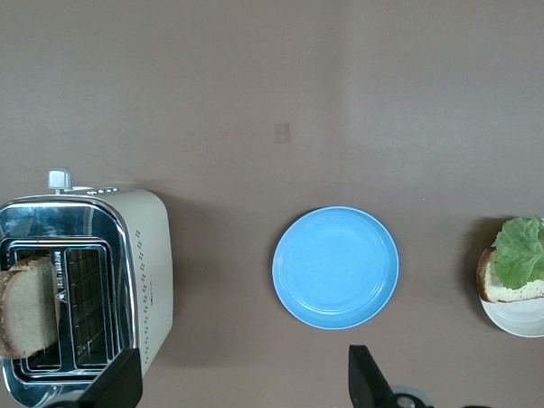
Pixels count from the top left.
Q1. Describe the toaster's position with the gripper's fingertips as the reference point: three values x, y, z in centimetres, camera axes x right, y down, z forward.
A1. (-16.2, -4.5, 20.3)

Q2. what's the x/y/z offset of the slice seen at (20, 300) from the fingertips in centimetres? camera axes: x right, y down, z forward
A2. (-24.2, 1.9, 18.7)

